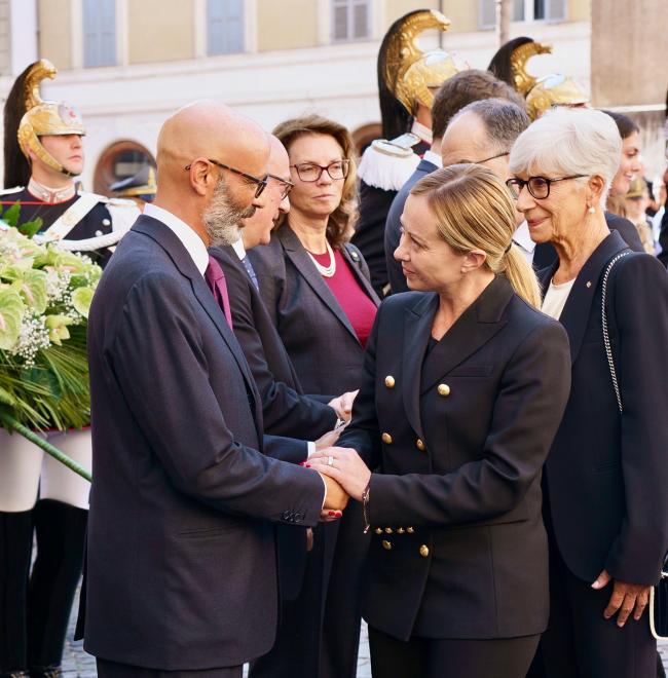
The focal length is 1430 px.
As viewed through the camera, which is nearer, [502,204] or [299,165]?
[502,204]

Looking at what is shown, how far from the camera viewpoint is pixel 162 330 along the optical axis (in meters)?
2.91

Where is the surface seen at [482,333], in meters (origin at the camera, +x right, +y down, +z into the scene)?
(0.34, -0.01, 3.24)

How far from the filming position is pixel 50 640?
205 inches

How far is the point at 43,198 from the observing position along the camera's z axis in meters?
6.07

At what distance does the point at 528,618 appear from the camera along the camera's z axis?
3.19 m

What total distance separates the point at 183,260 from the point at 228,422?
1.19 ft

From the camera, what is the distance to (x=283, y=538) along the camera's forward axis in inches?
139

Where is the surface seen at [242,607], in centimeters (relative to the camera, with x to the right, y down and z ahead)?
(-20, 58, 308)

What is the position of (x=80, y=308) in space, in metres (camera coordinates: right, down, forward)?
(-0.84, -0.10, 4.76)

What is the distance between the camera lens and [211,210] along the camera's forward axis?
10.3ft

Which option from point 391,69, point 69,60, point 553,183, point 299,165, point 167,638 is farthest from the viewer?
point 69,60

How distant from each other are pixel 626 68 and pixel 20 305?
7393 millimetres

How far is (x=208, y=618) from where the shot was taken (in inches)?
119

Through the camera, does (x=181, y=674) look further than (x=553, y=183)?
No

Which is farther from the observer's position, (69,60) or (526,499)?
(69,60)

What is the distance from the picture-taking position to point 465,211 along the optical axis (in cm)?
323

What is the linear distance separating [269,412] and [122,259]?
102 centimetres

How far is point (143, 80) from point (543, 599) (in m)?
27.4

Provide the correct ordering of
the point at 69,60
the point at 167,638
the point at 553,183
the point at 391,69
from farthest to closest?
1. the point at 69,60
2. the point at 391,69
3. the point at 553,183
4. the point at 167,638

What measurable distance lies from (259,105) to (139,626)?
1023 inches

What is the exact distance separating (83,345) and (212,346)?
200 centimetres

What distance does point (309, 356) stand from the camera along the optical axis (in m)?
4.31
